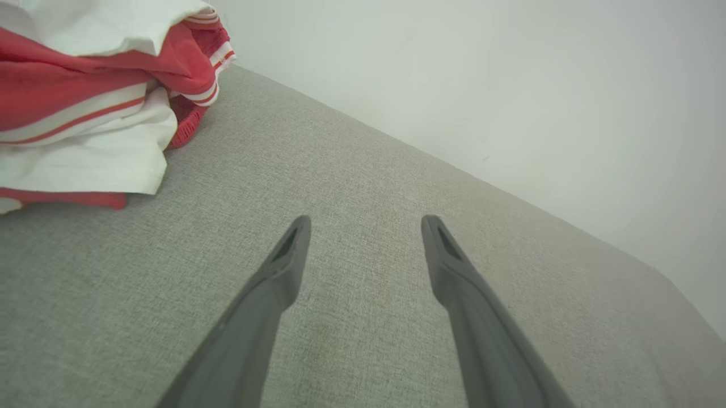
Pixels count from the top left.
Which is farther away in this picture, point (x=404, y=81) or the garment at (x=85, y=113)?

point (x=404, y=81)

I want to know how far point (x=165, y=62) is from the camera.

179 mm

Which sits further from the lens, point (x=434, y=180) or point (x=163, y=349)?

point (x=434, y=180)

